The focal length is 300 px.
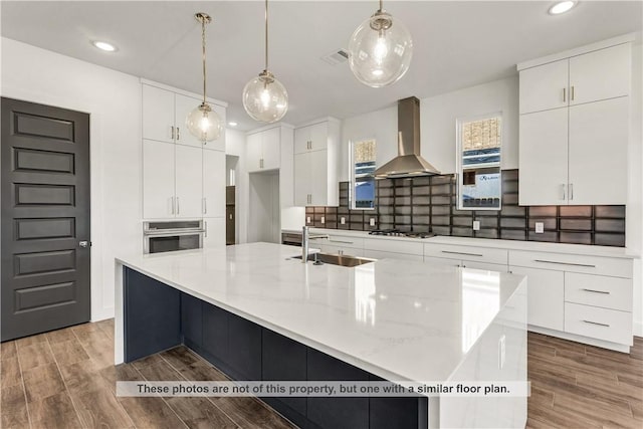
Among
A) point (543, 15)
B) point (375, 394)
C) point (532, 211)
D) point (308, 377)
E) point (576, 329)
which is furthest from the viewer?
point (532, 211)

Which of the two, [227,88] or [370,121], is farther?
[370,121]

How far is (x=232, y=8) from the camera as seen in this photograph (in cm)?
223

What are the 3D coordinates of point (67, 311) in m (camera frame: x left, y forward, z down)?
(2.57, 3.05, 0.99)

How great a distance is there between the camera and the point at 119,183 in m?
3.34

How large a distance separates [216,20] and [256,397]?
2.77 metres

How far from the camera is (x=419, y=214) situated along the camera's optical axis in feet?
13.9

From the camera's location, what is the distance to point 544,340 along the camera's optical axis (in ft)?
9.36

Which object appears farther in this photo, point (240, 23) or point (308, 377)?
point (240, 23)

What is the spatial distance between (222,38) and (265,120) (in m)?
1.18

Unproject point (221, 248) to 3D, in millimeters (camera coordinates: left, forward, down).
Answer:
(934, 2814, 319)

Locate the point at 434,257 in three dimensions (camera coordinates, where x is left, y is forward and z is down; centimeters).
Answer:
(-131, 348, 50)

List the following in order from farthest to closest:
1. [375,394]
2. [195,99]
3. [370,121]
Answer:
1. [370,121]
2. [195,99]
3. [375,394]

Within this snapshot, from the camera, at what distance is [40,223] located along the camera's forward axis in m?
2.89

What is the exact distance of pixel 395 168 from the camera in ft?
13.0

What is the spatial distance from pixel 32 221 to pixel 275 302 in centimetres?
300

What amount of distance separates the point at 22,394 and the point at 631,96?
5.44 m

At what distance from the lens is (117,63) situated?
314 cm

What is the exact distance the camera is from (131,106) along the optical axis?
3.44 meters

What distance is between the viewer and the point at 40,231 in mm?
2895

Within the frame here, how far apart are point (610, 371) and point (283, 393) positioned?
2485 millimetres

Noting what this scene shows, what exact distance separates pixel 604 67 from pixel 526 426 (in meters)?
3.01

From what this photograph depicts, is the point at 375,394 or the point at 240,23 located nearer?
the point at 375,394
